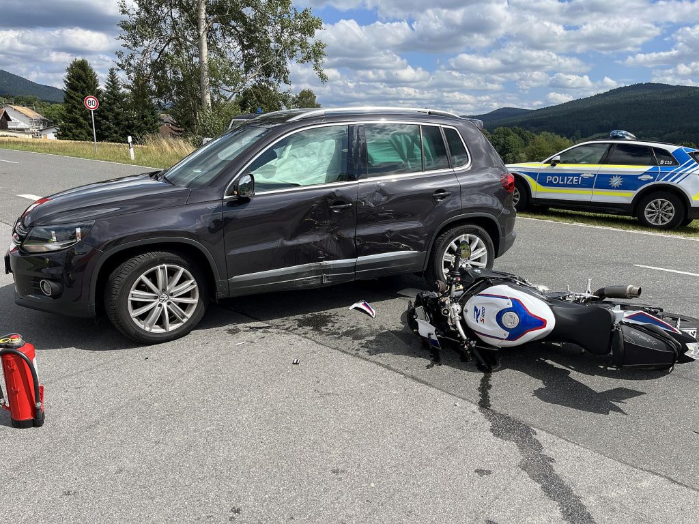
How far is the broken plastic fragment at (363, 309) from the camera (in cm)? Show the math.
Edge pixels: (349, 306), (375, 316)
Physical size: about 26.4 cm
Size in pixels = sqrt((375 - 349)^2 + (316 - 306)^2) = 28 px
Focal length: about 560 px
Depth = focal length * physical size / size in pixels = 560 * 26.4 / 28 = 528.0 cm
